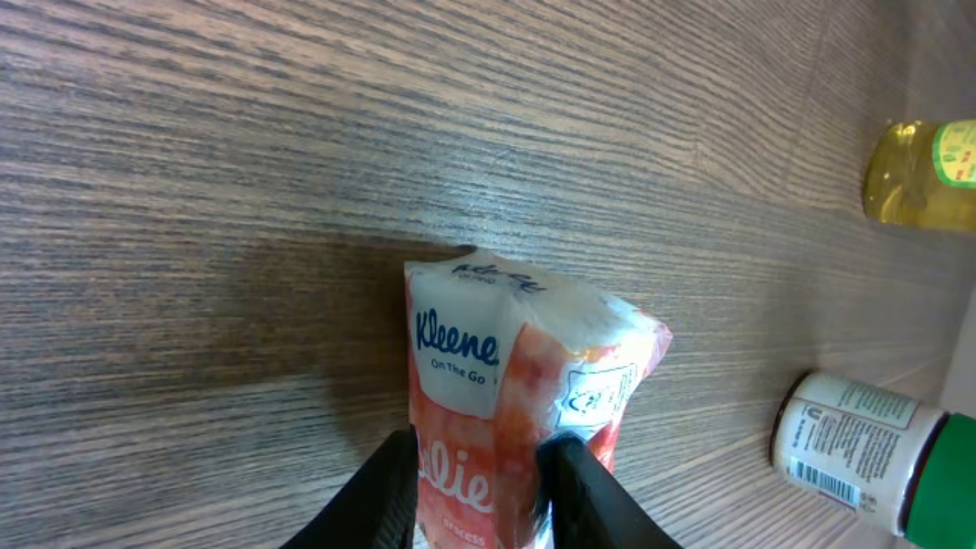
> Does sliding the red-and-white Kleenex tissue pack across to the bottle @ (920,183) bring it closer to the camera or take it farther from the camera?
farther
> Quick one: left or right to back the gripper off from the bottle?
left
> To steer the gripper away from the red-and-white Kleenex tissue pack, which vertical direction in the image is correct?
down
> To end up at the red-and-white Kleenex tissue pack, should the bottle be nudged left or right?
left
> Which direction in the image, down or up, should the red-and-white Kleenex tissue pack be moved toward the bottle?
up
